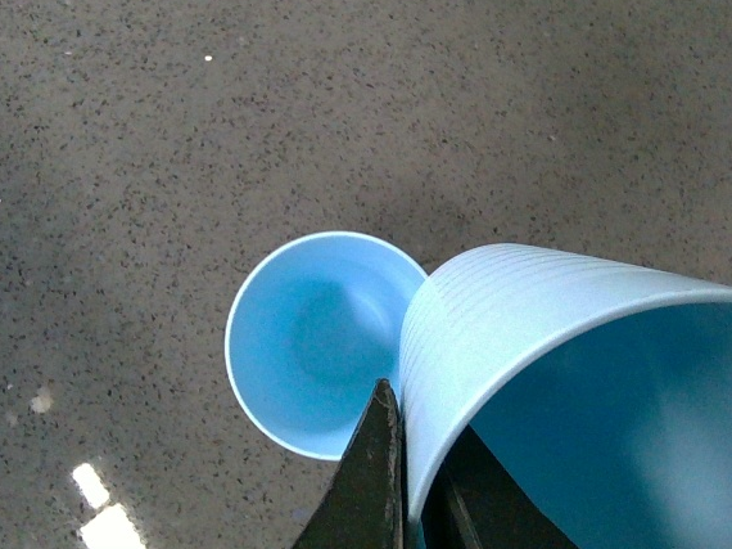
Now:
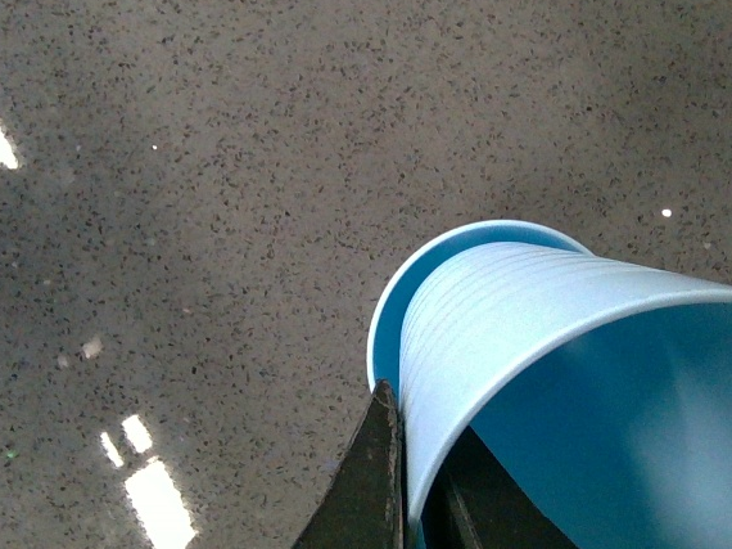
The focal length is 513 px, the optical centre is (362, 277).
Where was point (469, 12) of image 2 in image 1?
[337, 67]
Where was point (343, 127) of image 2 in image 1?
[234, 169]
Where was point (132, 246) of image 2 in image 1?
[50, 284]
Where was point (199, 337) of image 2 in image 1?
[113, 362]
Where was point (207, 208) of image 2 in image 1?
[117, 247]
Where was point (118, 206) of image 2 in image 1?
[36, 250]
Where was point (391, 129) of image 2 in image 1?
[275, 168]
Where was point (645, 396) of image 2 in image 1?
hidden
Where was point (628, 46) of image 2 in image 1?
[474, 88]
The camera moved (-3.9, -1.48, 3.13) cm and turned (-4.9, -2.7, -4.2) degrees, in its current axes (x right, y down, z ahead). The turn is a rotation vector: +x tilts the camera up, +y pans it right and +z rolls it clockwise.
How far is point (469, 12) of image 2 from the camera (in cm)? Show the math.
In image 1: (337, 67)
Lens distortion: small
With the camera's turn undone = (337, 67) rotated by (4.9, 2.7, 4.2) degrees = (378, 13)
Disparity in x = 378 - 469 = -91 px
Pixels from centre = 378 - 362 = 16 px
Depth = (focal length · move right - pixels from centre · move ahead) / disparity = (513 · (-3.9) - 16 · 3.13) / (-91) = (-2000.7 - 50.08) / (-91) = -2050.78 / (-91) = 22.5 cm
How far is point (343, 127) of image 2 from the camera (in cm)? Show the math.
In image 1: (234, 169)
Lens distortion: small
With the camera's turn undone = (234, 169) rotated by (4.9, 2.7, 4.2) degrees = (267, 115)
Disparity in x = 267 - 343 = -76 px
Pixels from centre = 267 - 362 = -95 px
Depth = (focal length · move right - pixels from centre · move ahead) / disparity = (513 · (-3.9) - (-95) · 3.13) / (-76) = (-2000.7 - (-297.35)) / (-76) = -1703.35 / (-76) = 22.4 cm
